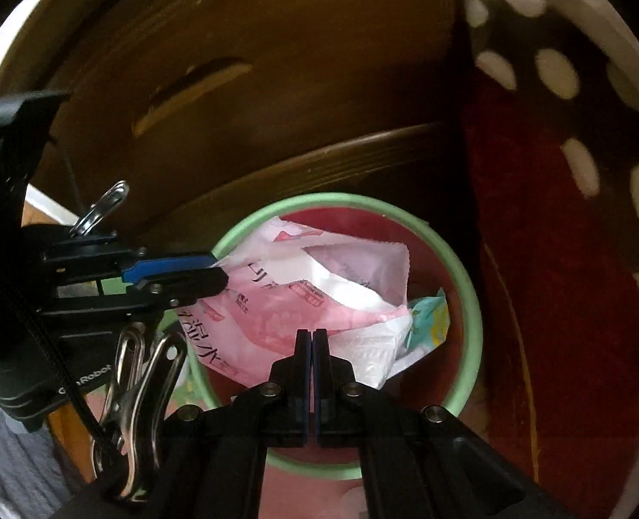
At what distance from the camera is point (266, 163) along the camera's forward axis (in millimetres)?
195

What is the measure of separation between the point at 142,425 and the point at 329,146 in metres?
0.201

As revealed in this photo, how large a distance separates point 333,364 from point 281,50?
159 mm

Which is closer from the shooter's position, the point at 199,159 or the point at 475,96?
the point at 475,96

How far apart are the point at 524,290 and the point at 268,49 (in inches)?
8.94

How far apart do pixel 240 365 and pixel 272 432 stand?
0.071 meters

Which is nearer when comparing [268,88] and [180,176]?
[268,88]

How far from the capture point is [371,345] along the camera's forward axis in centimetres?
12.2

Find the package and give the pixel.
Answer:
(270,320)

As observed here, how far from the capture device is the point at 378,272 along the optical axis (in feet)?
0.424

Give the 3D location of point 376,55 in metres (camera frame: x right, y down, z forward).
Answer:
(0.035, -0.123, 0.122)

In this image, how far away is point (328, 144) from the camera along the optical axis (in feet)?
0.617

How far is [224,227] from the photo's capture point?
25.8cm

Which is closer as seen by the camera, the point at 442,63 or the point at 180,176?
the point at 442,63

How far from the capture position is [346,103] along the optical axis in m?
0.156

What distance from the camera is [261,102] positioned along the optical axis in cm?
14.4

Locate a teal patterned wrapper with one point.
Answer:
(432,320)

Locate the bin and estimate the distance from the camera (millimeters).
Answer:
(472, 324), 161 millimeters

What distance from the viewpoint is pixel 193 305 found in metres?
0.131

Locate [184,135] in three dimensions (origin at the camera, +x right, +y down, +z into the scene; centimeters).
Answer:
(-9.2, -8.6, 15.1)
